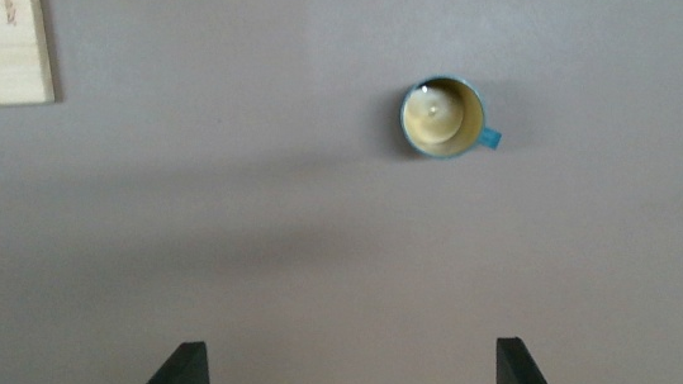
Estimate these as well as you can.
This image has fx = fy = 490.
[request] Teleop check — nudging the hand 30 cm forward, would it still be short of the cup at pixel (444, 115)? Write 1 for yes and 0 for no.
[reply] 1
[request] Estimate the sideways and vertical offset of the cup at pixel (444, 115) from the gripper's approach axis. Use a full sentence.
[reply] To line the gripper up with the cup at pixel (444, 115) in its own frame, it should move 8.1 cm right and 7.2 cm up.
